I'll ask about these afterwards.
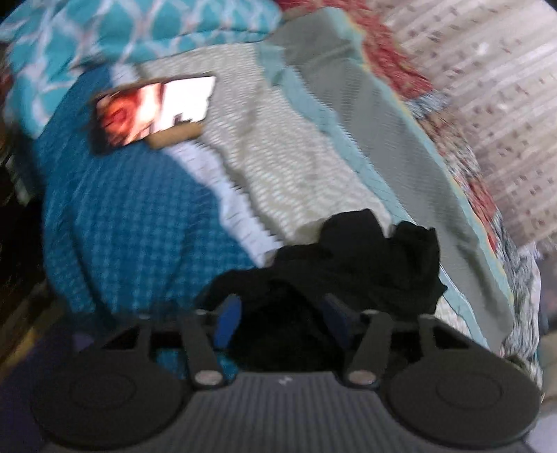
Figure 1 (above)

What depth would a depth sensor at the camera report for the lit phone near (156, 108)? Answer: approximately 0.239 meters
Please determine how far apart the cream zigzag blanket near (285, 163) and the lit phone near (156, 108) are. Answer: approximately 0.189 meters
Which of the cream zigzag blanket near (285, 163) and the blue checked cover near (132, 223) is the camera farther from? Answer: the cream zigzag blanket
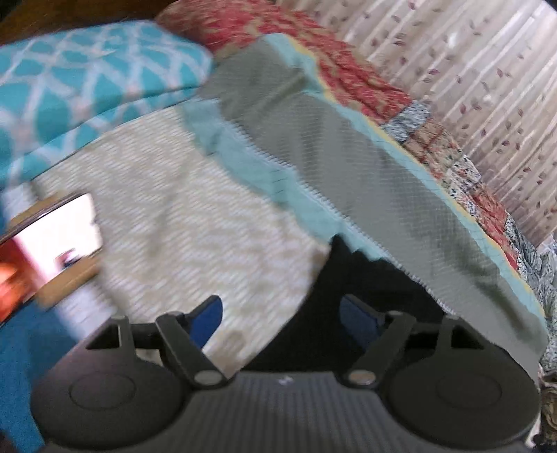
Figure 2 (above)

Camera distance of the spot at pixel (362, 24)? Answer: approximately 0.840 meters
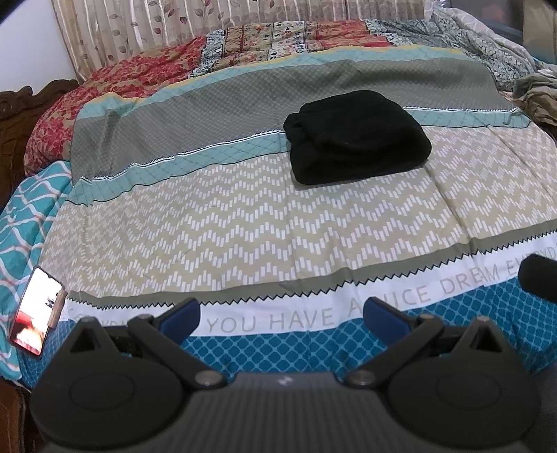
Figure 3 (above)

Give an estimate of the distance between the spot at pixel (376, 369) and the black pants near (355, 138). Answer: approximately 0.323 meters
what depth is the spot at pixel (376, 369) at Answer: approximately 0.061 meters
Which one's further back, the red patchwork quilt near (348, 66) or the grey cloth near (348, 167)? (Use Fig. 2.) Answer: the red patchwork quilt
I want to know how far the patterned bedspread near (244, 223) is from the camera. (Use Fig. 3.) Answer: approximately 0.346 meters
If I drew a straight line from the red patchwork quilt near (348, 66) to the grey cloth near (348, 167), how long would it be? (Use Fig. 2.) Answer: approximately 0.498 meters
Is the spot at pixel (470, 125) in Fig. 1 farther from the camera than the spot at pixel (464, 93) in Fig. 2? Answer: yes
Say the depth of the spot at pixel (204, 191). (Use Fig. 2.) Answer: approximately 0.337 meters
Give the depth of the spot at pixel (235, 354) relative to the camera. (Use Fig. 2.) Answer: approximately 0.210 meters
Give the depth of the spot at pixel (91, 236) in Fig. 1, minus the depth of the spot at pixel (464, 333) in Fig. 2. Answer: 0.115 meters
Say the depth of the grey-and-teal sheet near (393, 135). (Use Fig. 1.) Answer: approximately 0.602 meters
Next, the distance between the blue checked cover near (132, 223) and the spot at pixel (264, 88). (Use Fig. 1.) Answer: approximately 0.351 meters
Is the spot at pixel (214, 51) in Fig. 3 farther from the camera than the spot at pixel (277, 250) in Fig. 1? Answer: yes
